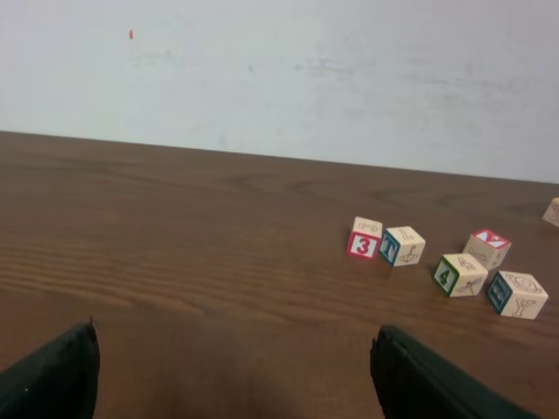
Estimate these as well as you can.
the red-faced cube at (365, 239) size along longest axis ... 40 mm
the red-faced cube at (365, 239) grip opening ... 28 mm
lens-to-red-faced cube at (365, 239) distance ... 390 mm
